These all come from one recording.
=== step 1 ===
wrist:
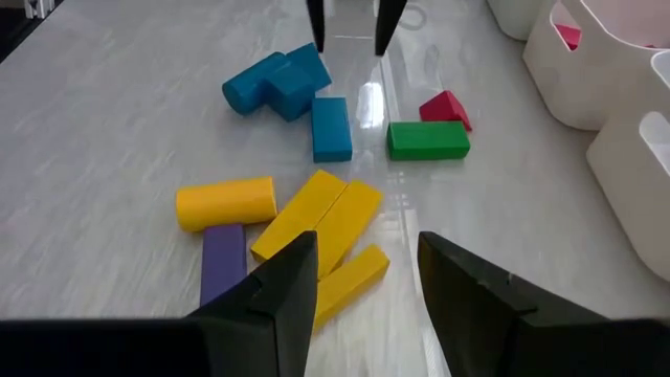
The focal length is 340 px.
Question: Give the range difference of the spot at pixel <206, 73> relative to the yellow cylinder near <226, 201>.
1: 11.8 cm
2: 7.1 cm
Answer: 1

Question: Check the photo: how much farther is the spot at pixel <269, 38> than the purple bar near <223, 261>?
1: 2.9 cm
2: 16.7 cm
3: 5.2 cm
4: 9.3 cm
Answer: 2

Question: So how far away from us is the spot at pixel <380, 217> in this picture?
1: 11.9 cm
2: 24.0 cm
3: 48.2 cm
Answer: 2

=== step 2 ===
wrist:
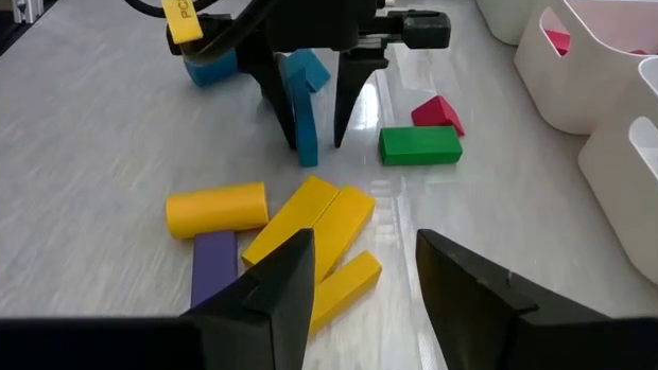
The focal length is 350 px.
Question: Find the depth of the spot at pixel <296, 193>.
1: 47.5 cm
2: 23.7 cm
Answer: 2

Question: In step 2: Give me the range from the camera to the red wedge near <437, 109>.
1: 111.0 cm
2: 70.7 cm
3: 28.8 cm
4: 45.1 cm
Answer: 3

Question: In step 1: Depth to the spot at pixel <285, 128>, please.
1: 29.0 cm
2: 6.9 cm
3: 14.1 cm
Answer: 1

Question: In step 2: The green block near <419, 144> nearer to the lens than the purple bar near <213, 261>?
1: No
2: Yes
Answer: 1

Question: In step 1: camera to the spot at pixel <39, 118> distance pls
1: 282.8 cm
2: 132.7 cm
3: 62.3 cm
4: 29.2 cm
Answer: 4

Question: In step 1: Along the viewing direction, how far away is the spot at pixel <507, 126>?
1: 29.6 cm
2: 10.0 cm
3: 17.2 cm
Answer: 1

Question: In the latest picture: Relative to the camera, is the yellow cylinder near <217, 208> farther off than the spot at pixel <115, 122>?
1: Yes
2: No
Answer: 2

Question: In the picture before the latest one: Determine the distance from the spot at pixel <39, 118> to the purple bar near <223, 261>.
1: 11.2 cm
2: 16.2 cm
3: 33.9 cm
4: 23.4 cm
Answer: 4

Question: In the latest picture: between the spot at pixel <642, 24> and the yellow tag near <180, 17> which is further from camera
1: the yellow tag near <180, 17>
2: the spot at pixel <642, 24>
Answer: 2

